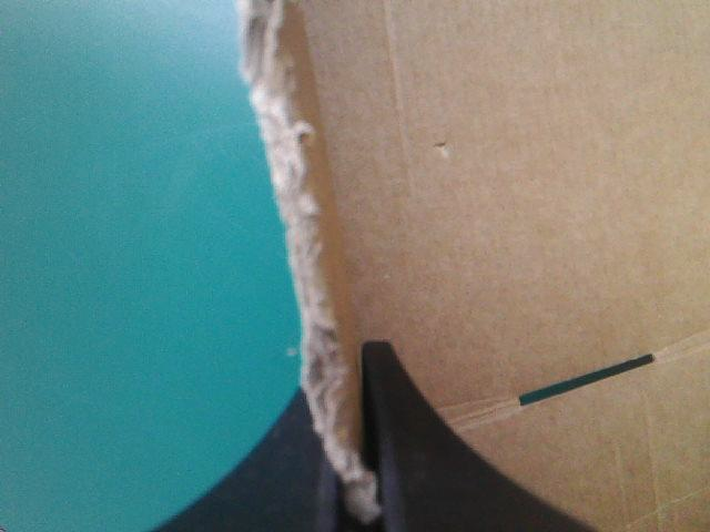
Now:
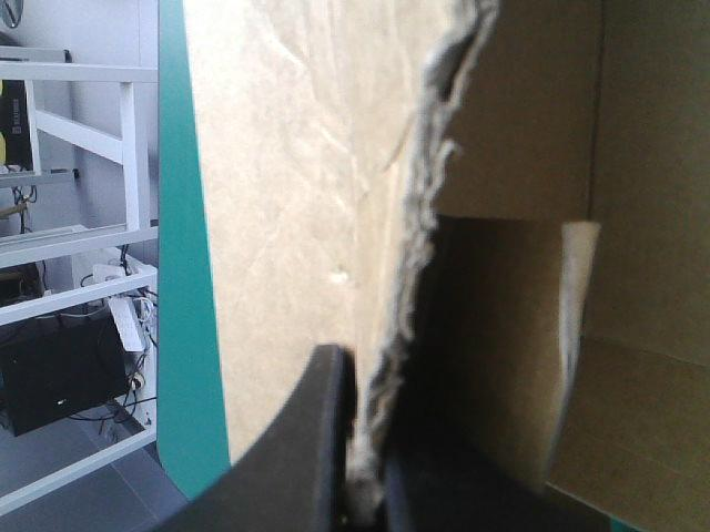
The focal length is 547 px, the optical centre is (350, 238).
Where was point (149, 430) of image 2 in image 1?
out of view
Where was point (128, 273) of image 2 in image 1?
out of view
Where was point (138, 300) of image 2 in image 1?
out of view
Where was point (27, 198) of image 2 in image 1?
out of view
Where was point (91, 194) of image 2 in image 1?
out of view
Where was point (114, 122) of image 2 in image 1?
out of view
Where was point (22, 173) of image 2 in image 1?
out of view
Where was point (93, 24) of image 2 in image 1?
out of view
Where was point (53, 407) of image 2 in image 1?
out of view
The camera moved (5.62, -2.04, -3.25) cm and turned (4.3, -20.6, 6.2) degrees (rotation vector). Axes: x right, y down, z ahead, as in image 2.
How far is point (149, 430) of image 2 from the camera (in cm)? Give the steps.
Same point in image 1: out of view, so can't triangulate
Estimated depth ≈ 280.8 cm
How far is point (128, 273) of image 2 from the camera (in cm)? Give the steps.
Same point in image 1: out of view, so can't triangulate
Estimated depth ≈ 258.9 cm
